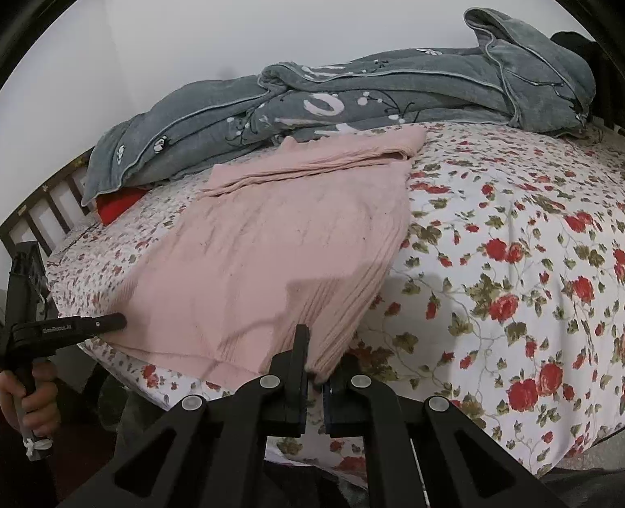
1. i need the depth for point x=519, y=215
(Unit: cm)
14.4 centimetres
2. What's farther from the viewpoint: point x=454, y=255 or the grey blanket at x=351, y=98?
the grey blanket at x=351, y=98
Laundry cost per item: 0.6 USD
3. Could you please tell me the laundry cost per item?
The laundry cost is 0.6 USD per item.
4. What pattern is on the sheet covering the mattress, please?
Red roses with green leafy vines
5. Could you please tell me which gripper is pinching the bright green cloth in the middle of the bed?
The cloth in the middle of the bed is pink, not bright green.
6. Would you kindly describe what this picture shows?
A bed is seen from a gripper's viewpoint, with cloth and a bundled cover lying on top, and a hand holding another black device at the left.
